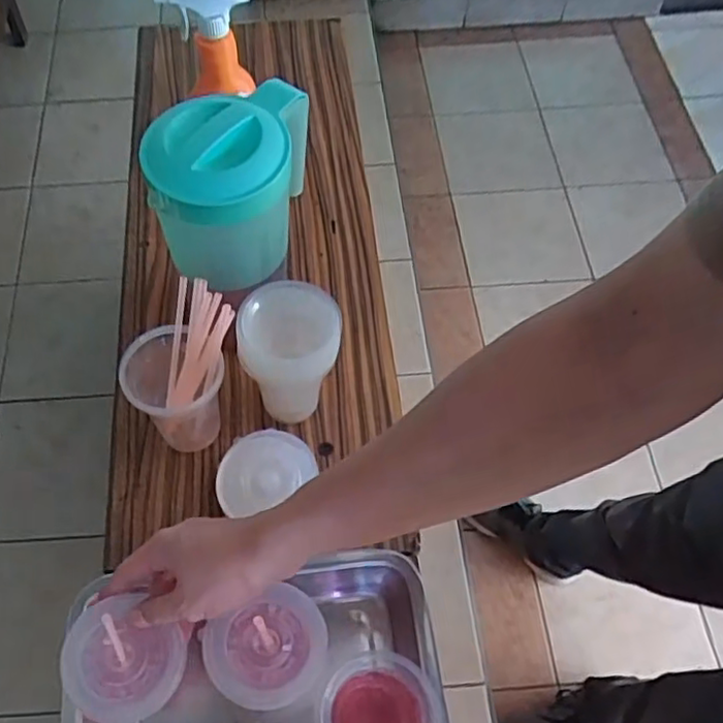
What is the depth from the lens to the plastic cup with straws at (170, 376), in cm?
62.2
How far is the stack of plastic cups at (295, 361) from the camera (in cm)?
64.3
